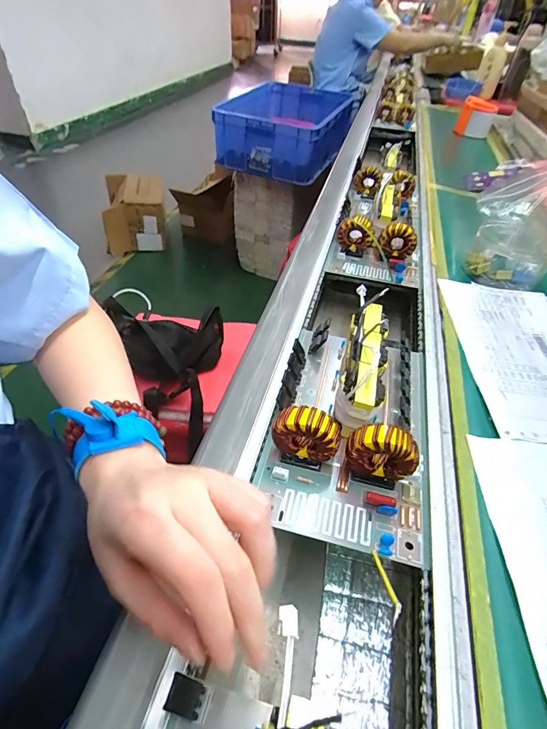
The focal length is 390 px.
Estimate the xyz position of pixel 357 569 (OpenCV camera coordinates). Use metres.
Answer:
(0.075, 0.185, 0.348)

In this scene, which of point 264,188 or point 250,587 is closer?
point 250,587

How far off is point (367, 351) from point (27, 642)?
1.047 feet

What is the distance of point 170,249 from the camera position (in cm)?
223.5

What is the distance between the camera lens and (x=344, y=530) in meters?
0.280

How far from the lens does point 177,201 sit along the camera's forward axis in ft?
6.807

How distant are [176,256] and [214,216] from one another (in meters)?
0.345

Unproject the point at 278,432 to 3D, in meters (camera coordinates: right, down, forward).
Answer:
(0.004, 0.052, 0.297)

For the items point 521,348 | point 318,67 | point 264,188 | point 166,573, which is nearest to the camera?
point 166,573

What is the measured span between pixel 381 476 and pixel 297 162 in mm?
1381

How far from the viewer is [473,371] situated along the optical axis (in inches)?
15.01

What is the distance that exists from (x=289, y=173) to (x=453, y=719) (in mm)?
1545

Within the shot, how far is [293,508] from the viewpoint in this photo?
0.948 feet

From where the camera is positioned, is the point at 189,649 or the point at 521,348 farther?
the point at 521,348

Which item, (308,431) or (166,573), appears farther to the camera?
(308,431)

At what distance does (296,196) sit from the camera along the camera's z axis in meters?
1.511

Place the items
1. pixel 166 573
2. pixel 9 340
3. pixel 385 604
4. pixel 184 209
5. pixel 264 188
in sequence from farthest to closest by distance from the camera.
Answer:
pixel 184 209 → pixel 264 188 → pixel 385 604 → pixel 9 340 → pixel 166 573

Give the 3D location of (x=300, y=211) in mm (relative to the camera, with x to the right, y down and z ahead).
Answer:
(110, -618, 1565)

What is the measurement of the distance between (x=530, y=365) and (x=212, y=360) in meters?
0.523

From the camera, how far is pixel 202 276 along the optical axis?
2.186 metres

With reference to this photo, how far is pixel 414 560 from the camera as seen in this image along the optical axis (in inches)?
10.51

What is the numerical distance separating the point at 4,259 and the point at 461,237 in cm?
65.1

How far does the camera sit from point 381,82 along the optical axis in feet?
5.283
